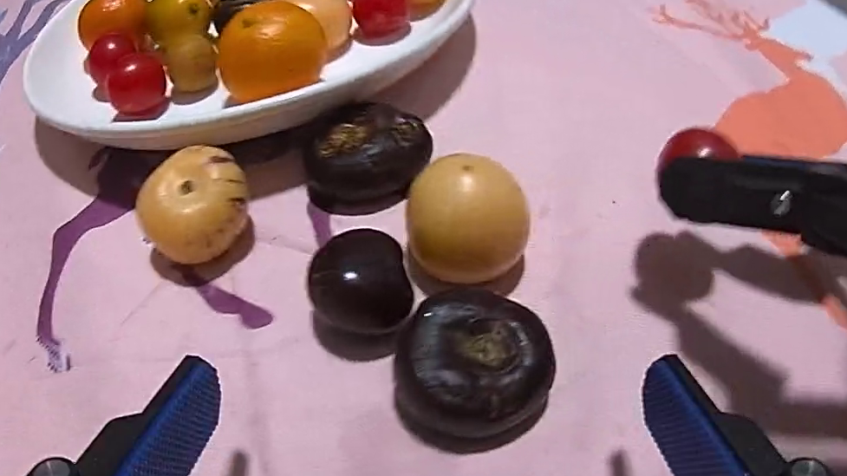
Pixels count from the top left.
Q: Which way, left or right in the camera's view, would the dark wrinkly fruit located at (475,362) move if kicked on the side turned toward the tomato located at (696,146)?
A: left
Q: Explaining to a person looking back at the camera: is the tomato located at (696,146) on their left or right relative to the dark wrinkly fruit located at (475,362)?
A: left
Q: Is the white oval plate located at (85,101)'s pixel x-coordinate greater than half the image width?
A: no
